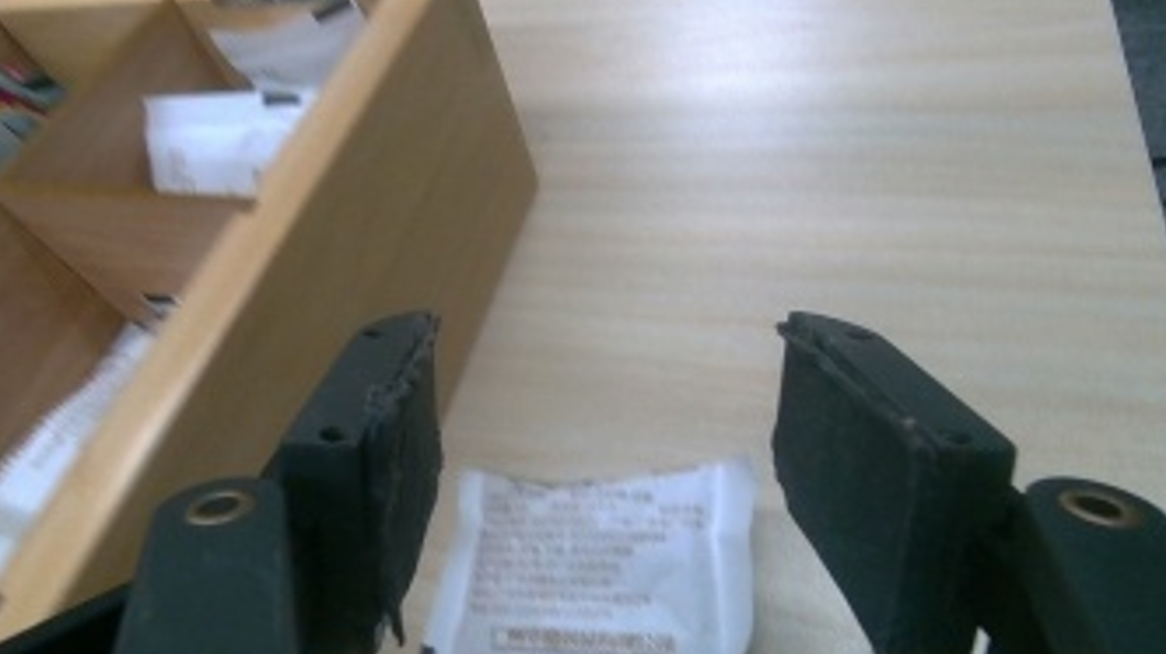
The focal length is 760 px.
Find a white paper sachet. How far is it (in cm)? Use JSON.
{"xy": [593, 606], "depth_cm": 15.1}
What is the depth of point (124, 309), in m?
0.18
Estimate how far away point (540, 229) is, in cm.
22.0
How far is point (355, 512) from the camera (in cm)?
7.1
